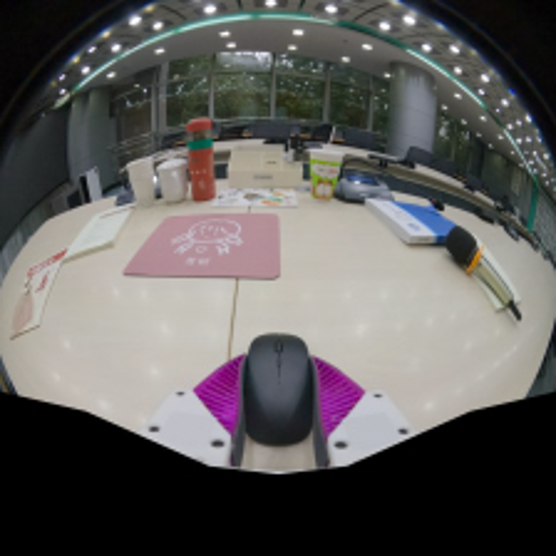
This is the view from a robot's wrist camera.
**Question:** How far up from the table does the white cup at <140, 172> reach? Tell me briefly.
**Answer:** Its top is 13.8 cm up.

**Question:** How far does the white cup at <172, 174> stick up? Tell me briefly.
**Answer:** It stands 11.3 cm high.

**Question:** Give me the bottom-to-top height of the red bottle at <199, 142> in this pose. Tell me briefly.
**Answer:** Its top is 20.6 cm up.

